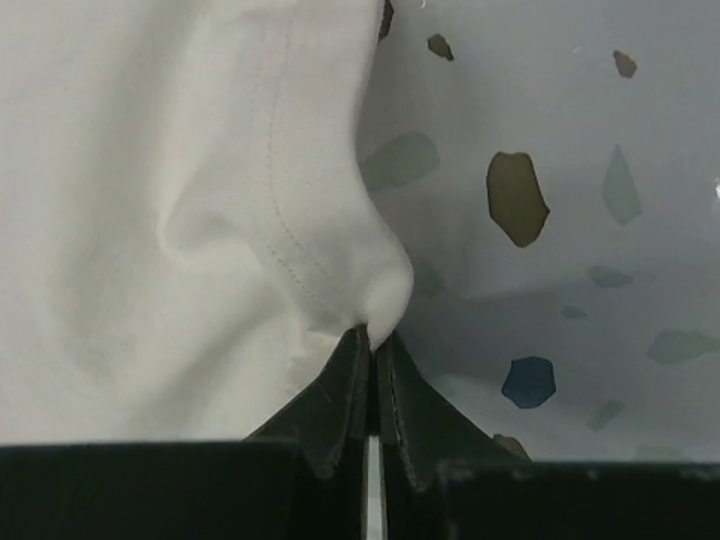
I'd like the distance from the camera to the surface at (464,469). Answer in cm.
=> 3.3 centimeters
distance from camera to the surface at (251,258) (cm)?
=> 14.9 centimeters
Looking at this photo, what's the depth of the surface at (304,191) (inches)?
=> 5.3 inches
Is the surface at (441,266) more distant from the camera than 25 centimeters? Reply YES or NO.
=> NO
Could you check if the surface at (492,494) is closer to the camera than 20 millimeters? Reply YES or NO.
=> NO
